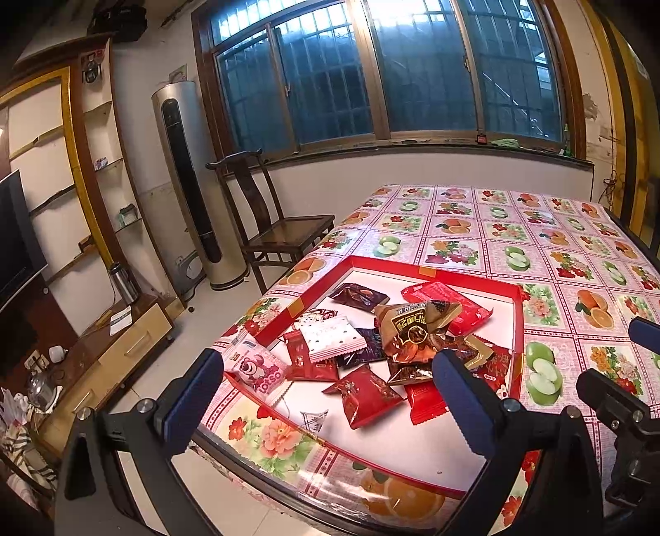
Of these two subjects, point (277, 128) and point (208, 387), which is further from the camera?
point (277, 128)

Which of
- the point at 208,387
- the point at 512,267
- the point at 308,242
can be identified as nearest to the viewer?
the point at 208,387

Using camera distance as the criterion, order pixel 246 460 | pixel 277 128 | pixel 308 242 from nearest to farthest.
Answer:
pixel 246 460
pixel 308 242
pixel 277 128

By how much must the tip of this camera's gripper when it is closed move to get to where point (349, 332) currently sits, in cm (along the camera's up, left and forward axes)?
(-1.8, -2.0, 10.2)

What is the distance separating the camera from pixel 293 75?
54.71 inches

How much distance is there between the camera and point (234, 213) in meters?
1.292

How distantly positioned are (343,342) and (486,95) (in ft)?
5.433

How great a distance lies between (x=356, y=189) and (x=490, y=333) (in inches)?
56.52

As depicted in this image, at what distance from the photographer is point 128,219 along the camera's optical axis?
4.453 ft

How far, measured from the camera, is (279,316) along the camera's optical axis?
0.293 meters

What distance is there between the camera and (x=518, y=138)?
98.9cm

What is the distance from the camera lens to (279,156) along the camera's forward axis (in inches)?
67.88

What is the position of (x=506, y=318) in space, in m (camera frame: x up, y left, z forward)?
(-0.051, -0.214, 0.246)

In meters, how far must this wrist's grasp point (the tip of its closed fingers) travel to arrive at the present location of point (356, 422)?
0.083

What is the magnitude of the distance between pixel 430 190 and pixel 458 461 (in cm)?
73.9

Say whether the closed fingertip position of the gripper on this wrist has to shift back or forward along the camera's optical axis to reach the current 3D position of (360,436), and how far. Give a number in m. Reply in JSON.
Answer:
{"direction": "forward", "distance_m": 0.042}

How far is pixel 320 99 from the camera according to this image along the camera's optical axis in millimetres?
1457

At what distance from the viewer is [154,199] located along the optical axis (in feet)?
5.152

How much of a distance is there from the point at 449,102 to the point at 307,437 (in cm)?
164.7

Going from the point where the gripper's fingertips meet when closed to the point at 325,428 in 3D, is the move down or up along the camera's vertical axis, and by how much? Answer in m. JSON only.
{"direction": "down", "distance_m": 0.092}

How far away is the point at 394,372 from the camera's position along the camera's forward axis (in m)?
0.182

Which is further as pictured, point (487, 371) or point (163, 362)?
point (163, 362)

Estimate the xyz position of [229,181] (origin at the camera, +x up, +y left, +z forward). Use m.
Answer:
(0.638, 0.660, 1.516)

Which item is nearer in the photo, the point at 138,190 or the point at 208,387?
the point at 208,387

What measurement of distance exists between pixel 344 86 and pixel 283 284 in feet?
5.277

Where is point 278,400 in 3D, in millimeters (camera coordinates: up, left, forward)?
(-117, 47, 217)

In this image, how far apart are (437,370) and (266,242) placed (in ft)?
4.394
